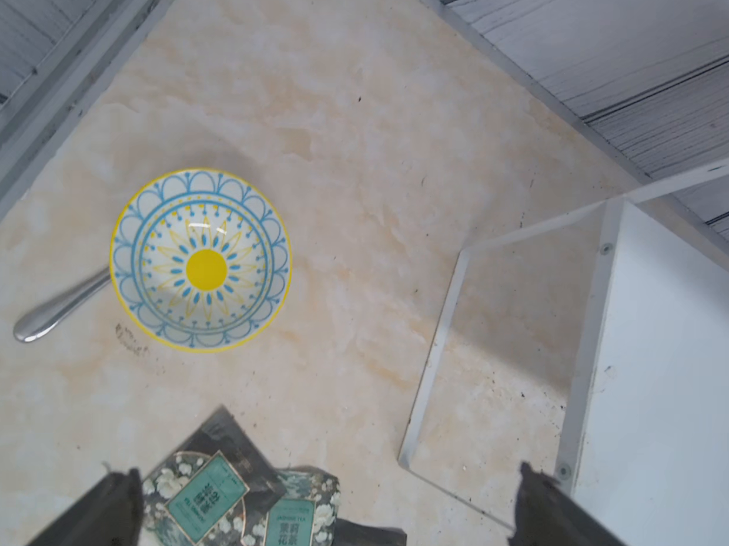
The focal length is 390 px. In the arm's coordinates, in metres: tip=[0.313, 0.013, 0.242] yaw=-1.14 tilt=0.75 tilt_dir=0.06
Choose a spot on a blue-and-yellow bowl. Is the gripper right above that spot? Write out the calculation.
Blue-and-yellow bowl: pixel (201, 260)
Spot straight below the gripper: (218, 394)
Offset right in the picture ≈ -0.020 m
Offset up in the picture ≈ 0.096 m
Picture right, in the arm's axes = (cos(yaw), sin(yaw)) = (cos(-1.14), sin(-1.14)) = (0.418, -0.909)
Picture up, in the arm's axes = (-sin(yaw), cos(yaw)) = (0.909, 0.418)
Move = offset right × picture right + offset up × picture up = -0.020 × (0.418, -0.909) + 0.096 × (0.909, 0.418) = (0.079, 0.058) m
New position = tip + move = (0.313, 0.013) + (0.079, 0.058) = (0.392, 0.071) m
Distance to move = √(0.079² + 0.058²) = 0.098 m
Lined up (within 0.02 m)? 0.098 ≥ 0.02, so no
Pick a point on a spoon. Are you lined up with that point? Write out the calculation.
Spoon: pixel (58, 308)
Spot straight below the gripper: (218, 394)
Offset right in the picture ≈ -0.116 m
Offset up in the picture ≈ 0.059 m
Picture right, in the arm's axes = (cos(yaw), sin(yaw)) = (cos(-1.14), sin(-1.14)) = (0.418, -0.909)
Picture up, in the arm's axes = (-sin(yaw), cos(yaw)) = (0.909, 0.418)
Move = offset right × picture right + offset up × picture up = -0.116 × (0.418, -0.909) + 0.059 × (0.909, 0.418) = (0.005, 0.130) m
New position = tip + move = (0.313, 0.013) + (0.005, 0.130) = (0.318, 0.143) m
Distance to move = √(0.005² + 0.130²) = 0.130 m
Lined up (within 0.02 m)? 0.130 ≥ 0.02, so no
